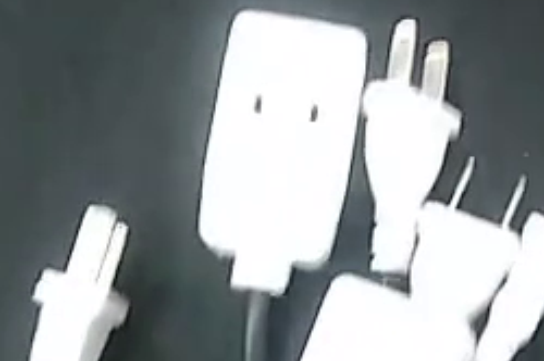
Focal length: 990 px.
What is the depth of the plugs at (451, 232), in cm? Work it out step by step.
Actual span ≈ 2.3 cm
Edges: (417, 219), (514, 257)
Span in pixels = √((514 − 417)² + (257 − 219)²) = 104 px
Depth = focal length × actual span ÷ span in pixels = 990 × 2.3 ÷ 104 = 21.9 cm
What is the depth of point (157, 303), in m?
0.214
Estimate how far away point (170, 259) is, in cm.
21.6
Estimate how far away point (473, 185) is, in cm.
22.7
